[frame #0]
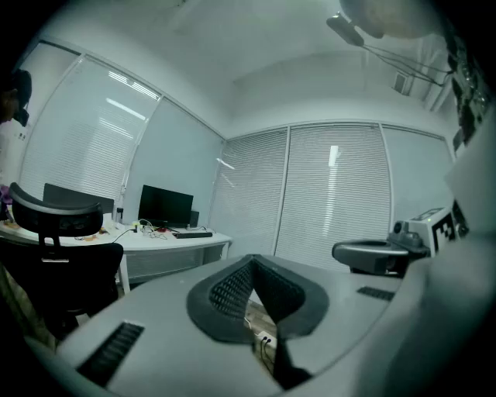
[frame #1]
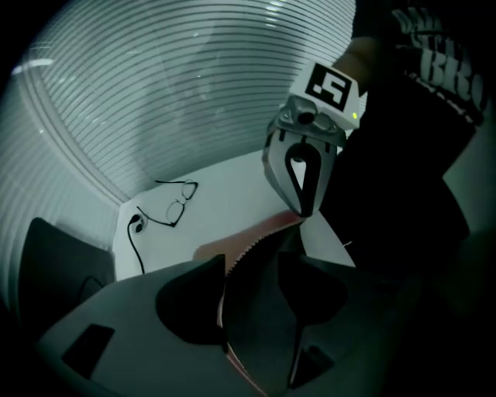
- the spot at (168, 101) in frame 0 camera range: 1.1 m
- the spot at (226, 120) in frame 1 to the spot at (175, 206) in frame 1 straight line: 0.3 m
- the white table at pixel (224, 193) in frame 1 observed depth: 0.3 m
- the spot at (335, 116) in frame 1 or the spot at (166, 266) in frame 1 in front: the spot at (335, 116) in frame 1
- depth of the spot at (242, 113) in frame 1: 0.3 m
